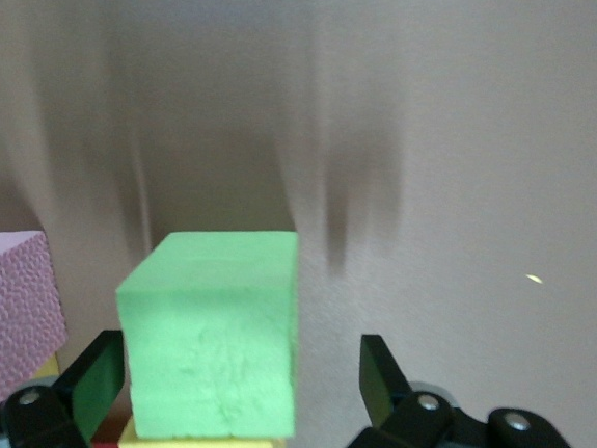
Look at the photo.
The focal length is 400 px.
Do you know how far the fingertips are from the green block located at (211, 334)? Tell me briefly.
Around 4.4 cm, I'd say.
